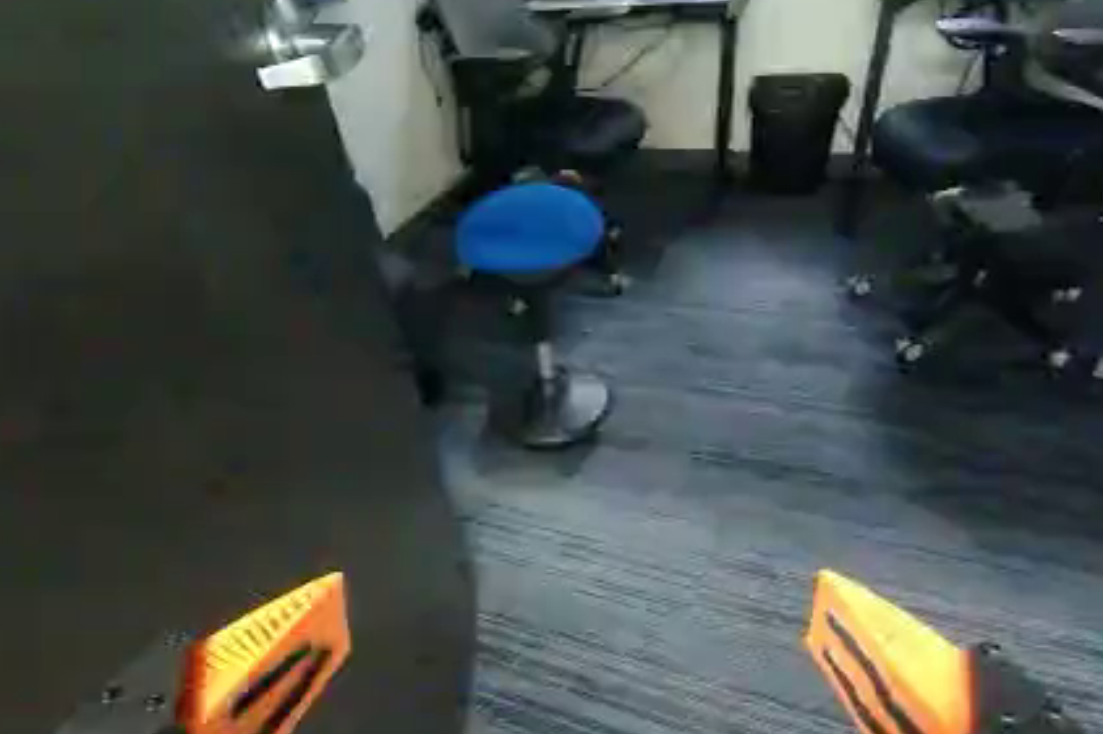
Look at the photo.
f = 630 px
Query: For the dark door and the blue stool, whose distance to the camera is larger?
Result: the blue stool
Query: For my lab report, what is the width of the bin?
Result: approximately 0.32 m
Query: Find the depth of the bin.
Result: approximately 2.38 m
